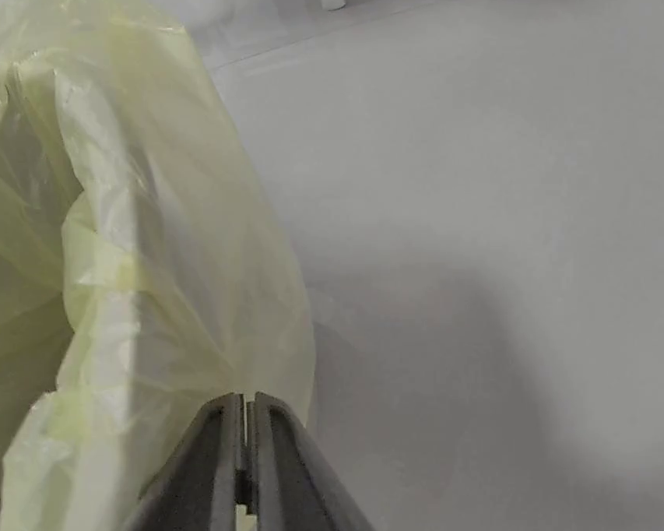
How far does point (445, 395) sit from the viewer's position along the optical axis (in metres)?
0.268

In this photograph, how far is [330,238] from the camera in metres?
0.318

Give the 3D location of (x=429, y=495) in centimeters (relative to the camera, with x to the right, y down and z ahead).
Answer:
(6.6, 14.7, 25.0)

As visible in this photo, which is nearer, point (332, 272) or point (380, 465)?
point (380, 465)

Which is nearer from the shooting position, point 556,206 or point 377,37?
point 556,206

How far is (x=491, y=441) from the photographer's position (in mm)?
254

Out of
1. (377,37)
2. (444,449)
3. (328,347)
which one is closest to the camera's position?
(444,449)

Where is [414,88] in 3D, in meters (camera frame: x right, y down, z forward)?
(0.080, -0.157, 0.348)

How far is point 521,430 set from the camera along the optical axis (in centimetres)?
25.2

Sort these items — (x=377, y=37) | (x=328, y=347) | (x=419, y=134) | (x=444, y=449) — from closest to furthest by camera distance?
(x=444, y=449) < (x=328, y=347) < (x=419, y=134) < (x=377, y=37)

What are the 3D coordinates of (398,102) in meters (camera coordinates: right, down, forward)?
(0.064, -0.143, 0.347)

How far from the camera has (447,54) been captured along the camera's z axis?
353 millimetres

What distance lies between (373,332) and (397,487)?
104 mm

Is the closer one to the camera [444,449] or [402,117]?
[444,449]

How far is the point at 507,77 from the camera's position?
33.2cm

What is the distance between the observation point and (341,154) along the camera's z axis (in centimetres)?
34.0

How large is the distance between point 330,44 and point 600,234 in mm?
306

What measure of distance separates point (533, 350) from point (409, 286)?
9.6 cm

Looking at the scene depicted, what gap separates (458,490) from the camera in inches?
9.77

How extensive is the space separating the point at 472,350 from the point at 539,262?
77mm

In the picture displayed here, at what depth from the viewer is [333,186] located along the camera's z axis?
0.332 metres

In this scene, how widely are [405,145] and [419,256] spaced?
0.319 feet

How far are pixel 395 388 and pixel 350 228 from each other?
4.83 inches
